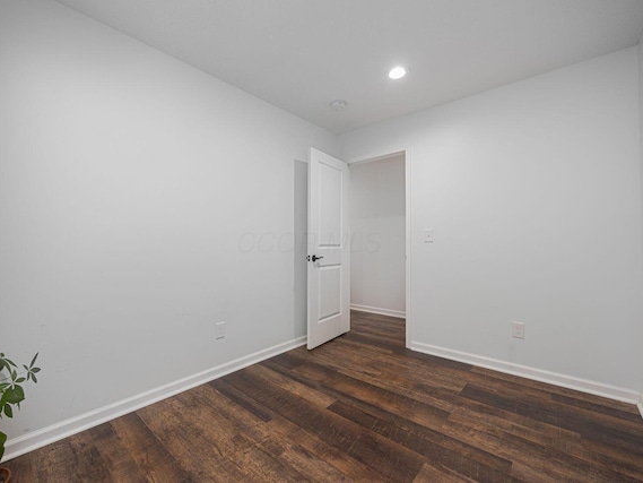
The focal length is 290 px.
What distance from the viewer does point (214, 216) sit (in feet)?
7.45

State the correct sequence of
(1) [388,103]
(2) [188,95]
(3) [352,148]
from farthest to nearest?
1. (3) [352,148]
2. (1) [388,103]
3. (2) [188,95]

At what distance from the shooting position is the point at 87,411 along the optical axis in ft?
5.28

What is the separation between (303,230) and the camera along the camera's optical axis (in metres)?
3.10

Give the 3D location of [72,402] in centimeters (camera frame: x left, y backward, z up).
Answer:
(141, -156, -91)

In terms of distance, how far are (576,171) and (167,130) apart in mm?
2983

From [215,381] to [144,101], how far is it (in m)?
2.08

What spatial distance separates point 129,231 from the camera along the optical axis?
1.79 m

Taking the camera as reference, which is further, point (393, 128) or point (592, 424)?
point (393, 128)

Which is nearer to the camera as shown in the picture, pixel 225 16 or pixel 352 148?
pixel 225 16

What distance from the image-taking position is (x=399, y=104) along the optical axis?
2812 millimetres

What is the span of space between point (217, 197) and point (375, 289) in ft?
9.96

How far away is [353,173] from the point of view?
4831mm

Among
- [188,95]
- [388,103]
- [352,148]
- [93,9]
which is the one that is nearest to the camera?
[93,9]

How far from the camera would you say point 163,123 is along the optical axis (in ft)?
6.44

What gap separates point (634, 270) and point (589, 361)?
2.28ft

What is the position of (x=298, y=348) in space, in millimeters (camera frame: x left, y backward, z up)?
(240, -2918, -1093)

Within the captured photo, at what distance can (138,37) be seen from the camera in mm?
1826

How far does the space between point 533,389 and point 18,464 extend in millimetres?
3124

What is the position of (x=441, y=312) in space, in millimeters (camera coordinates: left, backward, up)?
(-1135, -2803, -680)

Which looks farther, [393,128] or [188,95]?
[393,128]

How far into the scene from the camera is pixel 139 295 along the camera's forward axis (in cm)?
183

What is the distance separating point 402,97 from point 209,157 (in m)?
1.82
